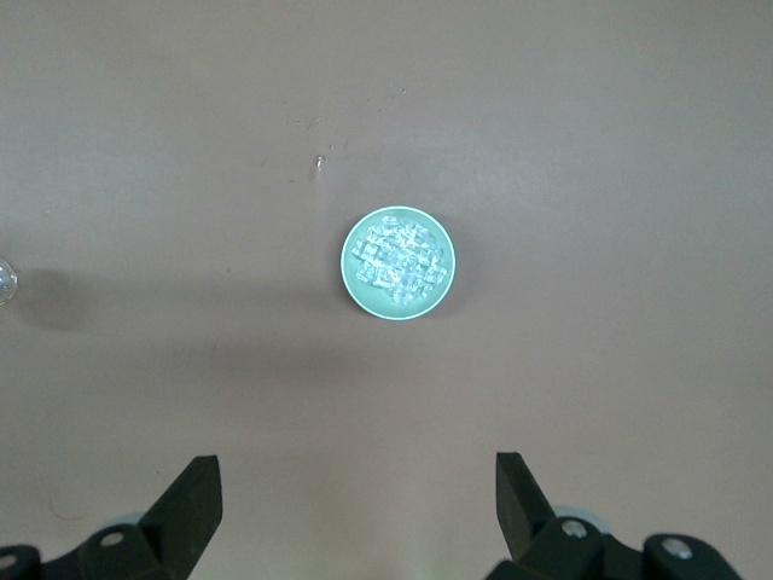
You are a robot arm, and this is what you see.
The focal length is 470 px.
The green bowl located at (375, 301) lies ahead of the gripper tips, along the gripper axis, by 42.1 cm.
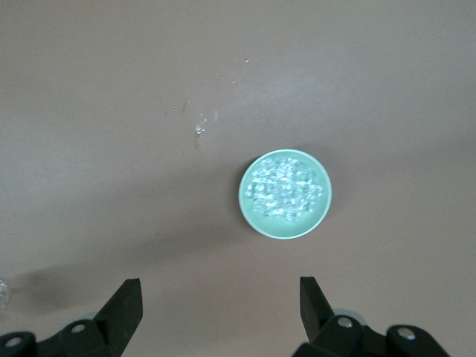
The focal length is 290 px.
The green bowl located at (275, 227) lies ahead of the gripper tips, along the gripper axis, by 28.7 cm.
